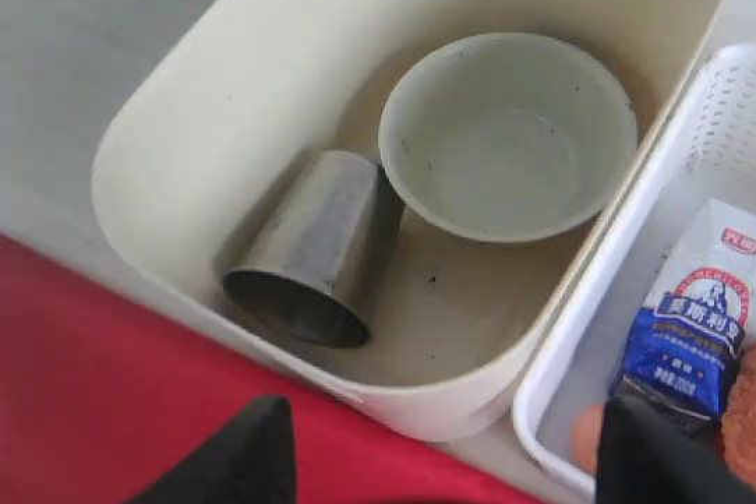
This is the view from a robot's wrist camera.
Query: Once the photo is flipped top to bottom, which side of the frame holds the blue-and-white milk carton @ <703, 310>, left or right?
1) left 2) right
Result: 2
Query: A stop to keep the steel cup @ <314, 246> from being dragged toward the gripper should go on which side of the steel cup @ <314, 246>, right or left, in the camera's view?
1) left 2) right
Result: 2
